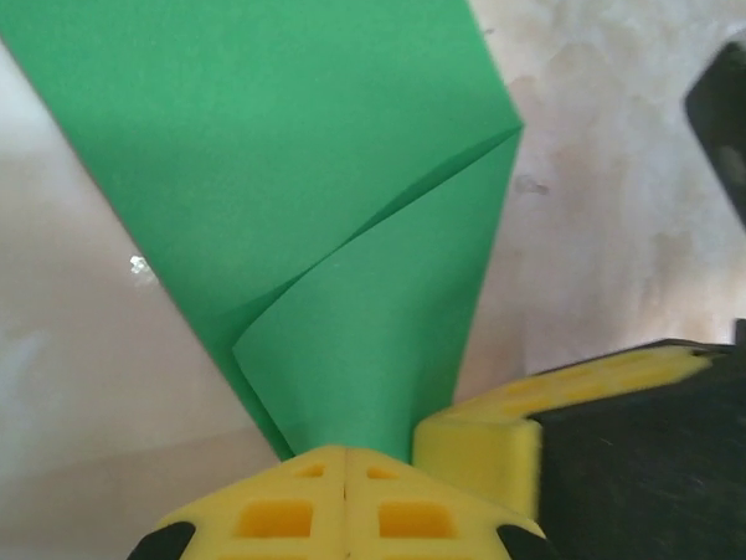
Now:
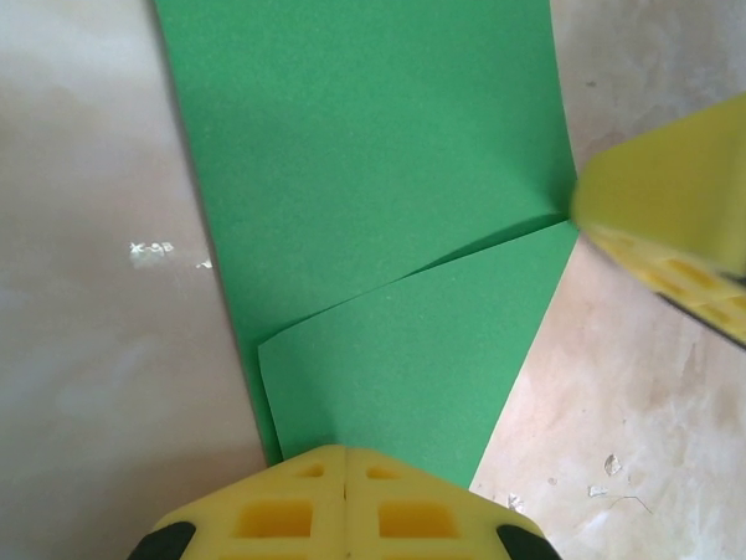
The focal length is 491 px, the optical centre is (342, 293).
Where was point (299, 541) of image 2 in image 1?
on the gripper
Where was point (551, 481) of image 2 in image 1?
hidden
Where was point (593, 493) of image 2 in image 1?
hidden
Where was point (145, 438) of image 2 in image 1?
[51, 425]
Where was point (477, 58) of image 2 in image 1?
[353, 23]
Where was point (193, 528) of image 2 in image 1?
on the gripper
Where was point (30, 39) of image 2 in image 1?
out of view
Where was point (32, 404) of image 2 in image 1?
out of view
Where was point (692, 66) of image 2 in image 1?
out of view
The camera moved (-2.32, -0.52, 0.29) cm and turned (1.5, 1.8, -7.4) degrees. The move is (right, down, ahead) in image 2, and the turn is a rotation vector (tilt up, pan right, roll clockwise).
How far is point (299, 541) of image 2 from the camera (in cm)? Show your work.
In image 1: it moves with the camera, so can't triangulate
Estimated depth: about 6.0 cm
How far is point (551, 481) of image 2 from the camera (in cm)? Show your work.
In image 1: hidden, so can't triangulate
Estimated depth: about 13.6 cm
